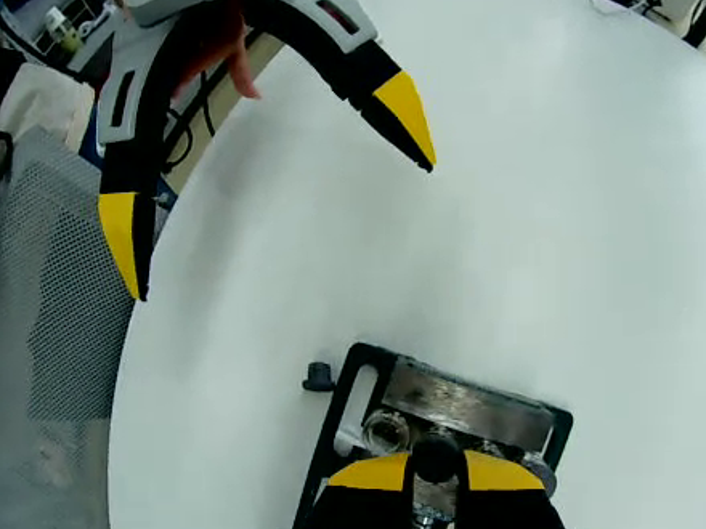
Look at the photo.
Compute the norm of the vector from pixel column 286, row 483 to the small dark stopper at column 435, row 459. ~0.123 meters
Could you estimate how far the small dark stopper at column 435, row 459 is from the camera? ~0.105 meters
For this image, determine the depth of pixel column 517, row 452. ~0.116 meters
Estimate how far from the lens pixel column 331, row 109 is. ~0.246 meters
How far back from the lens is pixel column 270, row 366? ~0.200 meters
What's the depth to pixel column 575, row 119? ~0.208 meters
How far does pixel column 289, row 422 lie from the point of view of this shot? ~0.188 meters
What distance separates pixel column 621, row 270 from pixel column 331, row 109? ~0.241 meters
